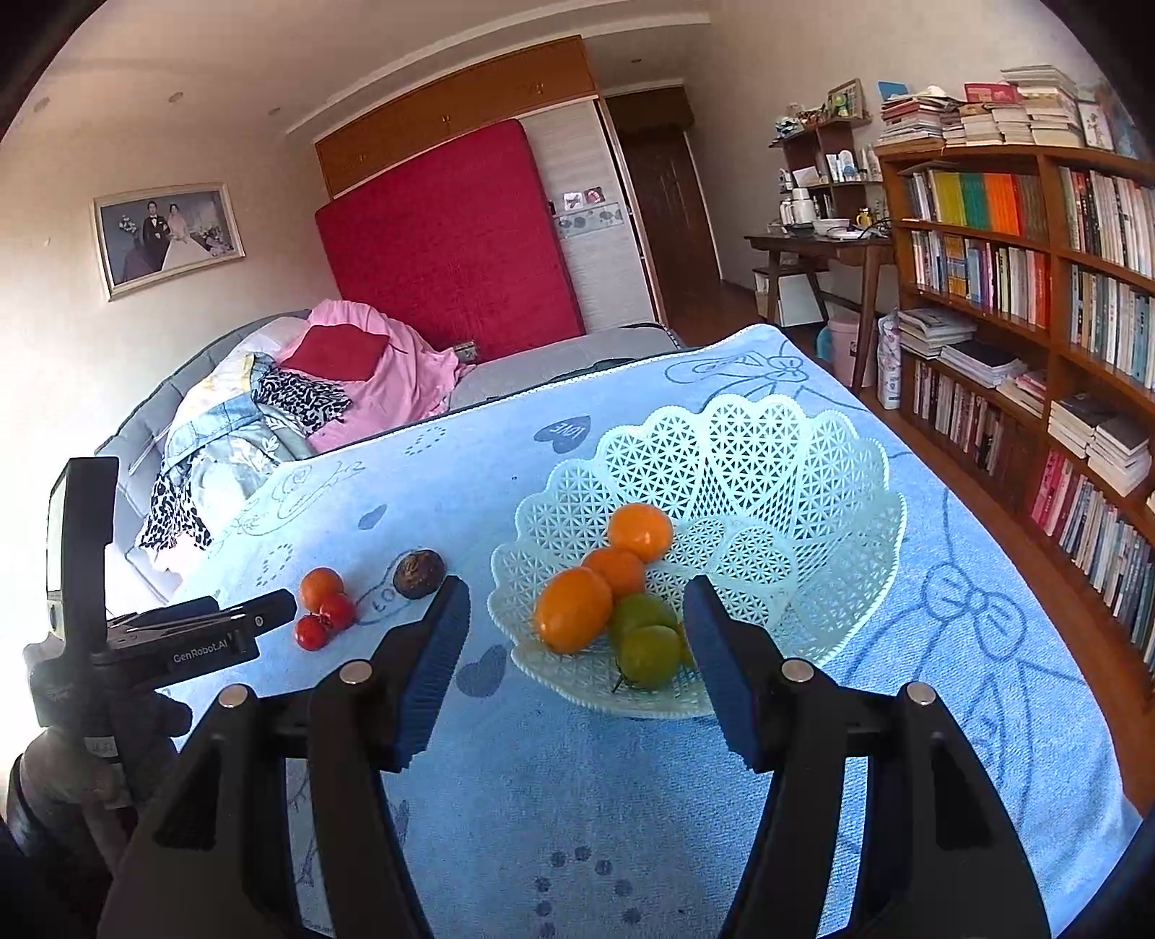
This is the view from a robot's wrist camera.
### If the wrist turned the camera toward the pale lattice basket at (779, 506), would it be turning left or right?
right

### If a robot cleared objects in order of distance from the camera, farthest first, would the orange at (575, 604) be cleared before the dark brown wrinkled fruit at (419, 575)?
no

